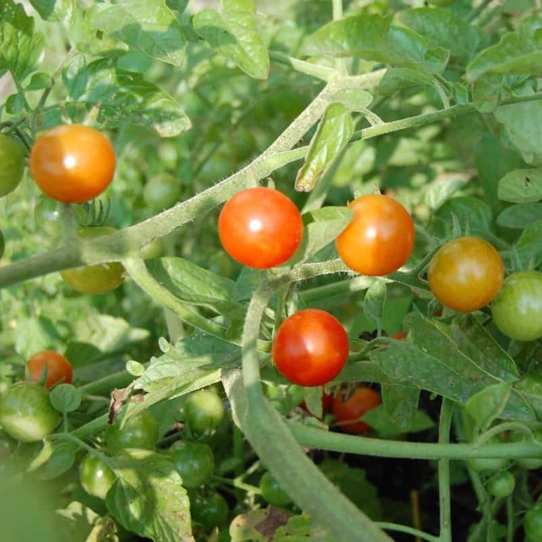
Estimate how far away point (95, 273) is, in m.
0.391
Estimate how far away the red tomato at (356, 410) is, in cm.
51.0
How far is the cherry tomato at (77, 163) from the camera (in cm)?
32.5
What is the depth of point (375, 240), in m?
0.340
